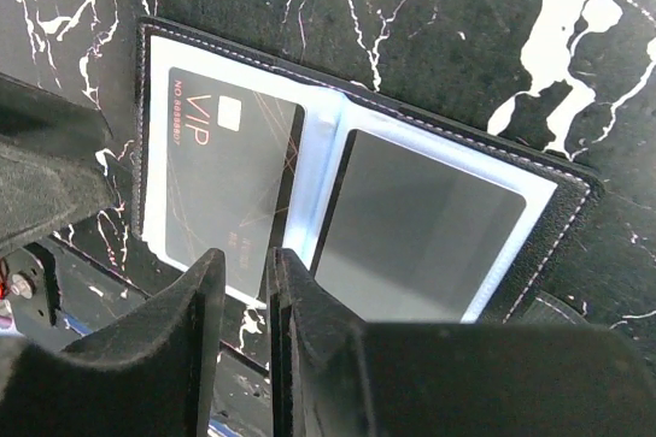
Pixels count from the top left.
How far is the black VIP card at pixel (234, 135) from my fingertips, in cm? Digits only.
4.4
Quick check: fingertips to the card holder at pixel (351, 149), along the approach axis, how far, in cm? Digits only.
2.2
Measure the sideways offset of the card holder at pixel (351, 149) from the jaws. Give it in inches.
1.3 to the right
